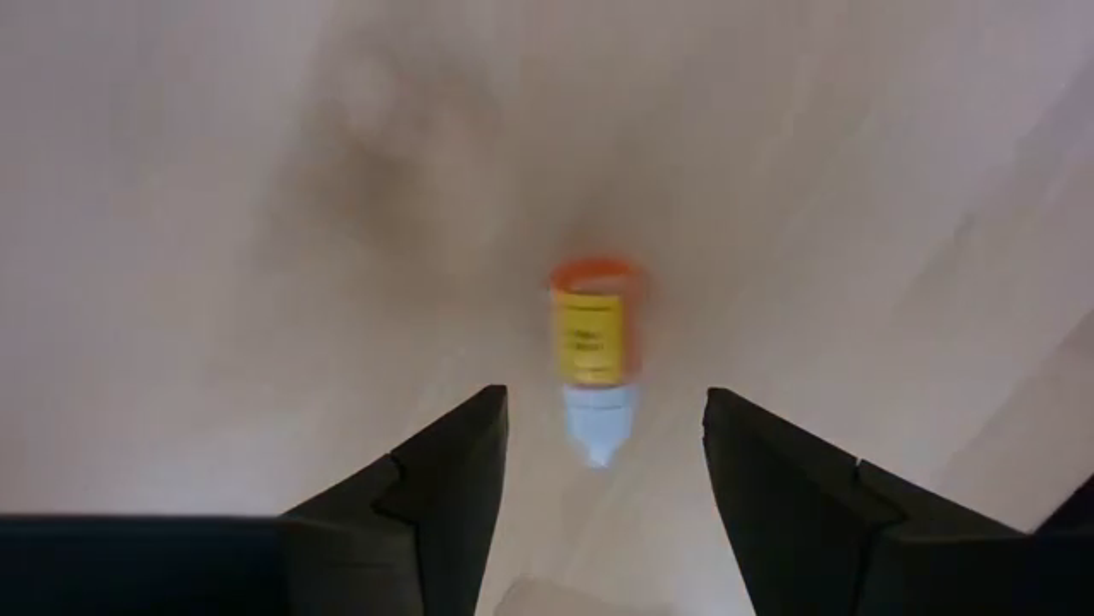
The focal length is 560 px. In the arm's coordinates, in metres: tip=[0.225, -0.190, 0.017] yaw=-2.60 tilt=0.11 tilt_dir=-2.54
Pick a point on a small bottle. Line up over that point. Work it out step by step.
Small bottle: at (594, 283)
Where the gripper would land: (583, 360)
Error right in the image ≈ 0.003 m
Error up in the image ≈ 0.017 m
Image right, in the arm's axes = (cos(yaw), sin(yaw)) = (cos(-2.60), sin(-2.60)) = (-0.857, -0.516)
Image up, in the arm's axes = (-sin(yaw), cos(yaw)) = (0.516, -0.857)
Move = error right × image right + error up × image up = 0.003 × (-0.857, -0.516) + 0.017 × (0.516, -0.857) = (0.006, -0.016) m
New position = tip + move = (0.225, -0.190) + (0.006, -0.016) = (0.231, -0.206) m
Distance to move = √(0.006² + (-0.016)²) = 0.017 m
Already lined up (within 0.02 m)? 0.017 < 0.02, so yes
